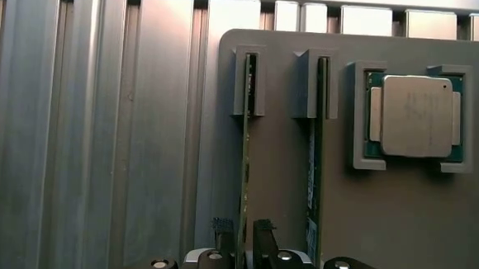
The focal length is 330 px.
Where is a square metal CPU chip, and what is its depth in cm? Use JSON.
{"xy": [416, 106], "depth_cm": 17.0}
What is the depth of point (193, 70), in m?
0.191
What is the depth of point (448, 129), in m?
0.170
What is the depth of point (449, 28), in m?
0.194
